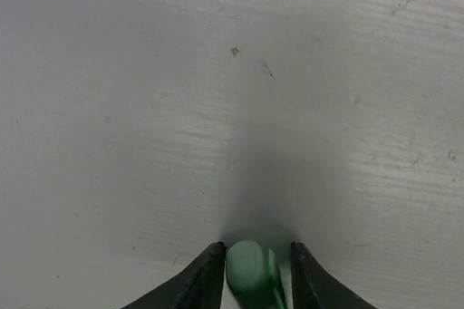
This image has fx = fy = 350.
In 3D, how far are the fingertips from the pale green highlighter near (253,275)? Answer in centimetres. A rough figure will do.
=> 2
